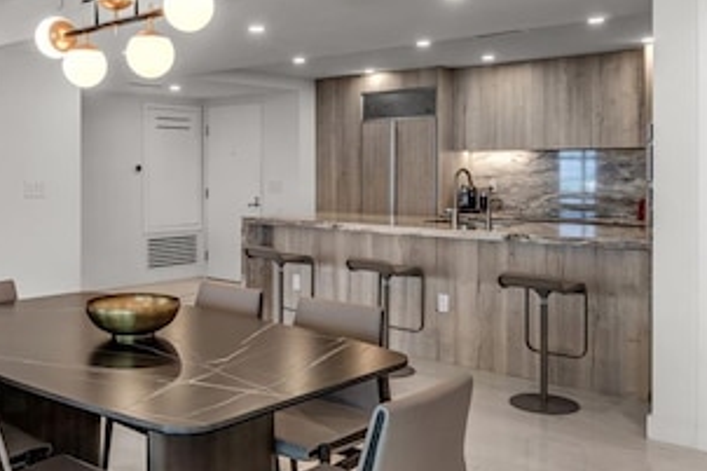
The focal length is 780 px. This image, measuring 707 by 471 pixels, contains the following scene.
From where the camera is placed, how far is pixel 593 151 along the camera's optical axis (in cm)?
714

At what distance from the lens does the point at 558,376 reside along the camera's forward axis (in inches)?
202

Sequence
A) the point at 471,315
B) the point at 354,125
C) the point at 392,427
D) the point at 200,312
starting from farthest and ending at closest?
1. the point at 354,125
2. the point at 471,315
3. the point at 200,312
4. the point at 392,427

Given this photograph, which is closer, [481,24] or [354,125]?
[481,24]

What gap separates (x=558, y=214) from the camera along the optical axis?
7366 millimetres

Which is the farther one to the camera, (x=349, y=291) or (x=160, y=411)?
(x=349, y=291)

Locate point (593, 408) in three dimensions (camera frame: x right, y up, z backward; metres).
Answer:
(1.33, -0.95, -4.63)

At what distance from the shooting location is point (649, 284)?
4.77 meters

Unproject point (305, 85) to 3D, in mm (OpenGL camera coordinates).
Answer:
(-537, 1650, -8374)

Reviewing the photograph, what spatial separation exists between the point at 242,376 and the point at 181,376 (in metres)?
0.18

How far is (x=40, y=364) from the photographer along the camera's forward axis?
2.37 meters

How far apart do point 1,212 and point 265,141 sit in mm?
3856

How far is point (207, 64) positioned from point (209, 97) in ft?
8.37

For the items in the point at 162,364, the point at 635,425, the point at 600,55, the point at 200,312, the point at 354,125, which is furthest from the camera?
the point at 354,125

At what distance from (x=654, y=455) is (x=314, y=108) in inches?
215

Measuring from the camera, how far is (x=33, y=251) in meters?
5.60

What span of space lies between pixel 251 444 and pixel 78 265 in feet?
12.9

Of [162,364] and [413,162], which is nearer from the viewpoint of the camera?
[162,364]

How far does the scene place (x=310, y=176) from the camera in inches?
333

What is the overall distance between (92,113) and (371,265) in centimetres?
412

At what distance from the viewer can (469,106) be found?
24.7 feet

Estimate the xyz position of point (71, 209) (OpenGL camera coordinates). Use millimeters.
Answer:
(-2187, 200, -5844)

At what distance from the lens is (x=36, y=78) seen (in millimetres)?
5538
